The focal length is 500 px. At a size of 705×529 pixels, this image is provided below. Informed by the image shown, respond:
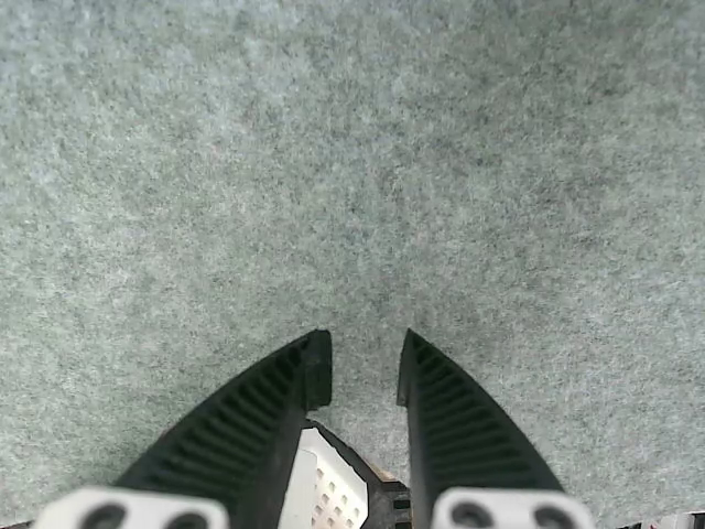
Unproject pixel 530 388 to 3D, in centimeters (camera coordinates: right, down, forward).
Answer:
(8.3, 6.1, 24.6)

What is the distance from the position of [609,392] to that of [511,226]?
0.105 meters

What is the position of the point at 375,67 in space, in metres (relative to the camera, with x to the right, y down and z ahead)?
(0.005, -0.076, 0.192)

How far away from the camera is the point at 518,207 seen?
0.213 m

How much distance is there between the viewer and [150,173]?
0.209m

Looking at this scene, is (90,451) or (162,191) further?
(90,451)

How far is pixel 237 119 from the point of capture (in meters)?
0.201

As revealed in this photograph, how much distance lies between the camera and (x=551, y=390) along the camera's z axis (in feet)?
0.813

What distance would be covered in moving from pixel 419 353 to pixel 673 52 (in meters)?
0.160

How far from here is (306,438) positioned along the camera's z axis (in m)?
0.256

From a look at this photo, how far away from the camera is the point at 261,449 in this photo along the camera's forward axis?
91mm

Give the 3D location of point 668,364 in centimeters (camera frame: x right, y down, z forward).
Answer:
(15.0, 4.9, 24.5)

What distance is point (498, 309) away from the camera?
9.06 inches

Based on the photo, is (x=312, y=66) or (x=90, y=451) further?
(x=90, y=451)

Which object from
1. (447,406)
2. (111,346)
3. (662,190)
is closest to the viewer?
(447,406)

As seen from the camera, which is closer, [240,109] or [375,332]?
[240,109]

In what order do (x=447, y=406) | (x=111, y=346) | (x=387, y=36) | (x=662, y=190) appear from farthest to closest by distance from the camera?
(x=111, y=346)
(x=662, y=190)
(x=387, y=36)
(x=447, y=406)

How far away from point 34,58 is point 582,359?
10.63 inches

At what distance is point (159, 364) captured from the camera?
245 millimetres

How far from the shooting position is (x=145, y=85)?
196 millimetres

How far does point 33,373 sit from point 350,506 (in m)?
0.175

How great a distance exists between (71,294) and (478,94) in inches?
7.93

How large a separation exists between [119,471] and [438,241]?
8.46 inches
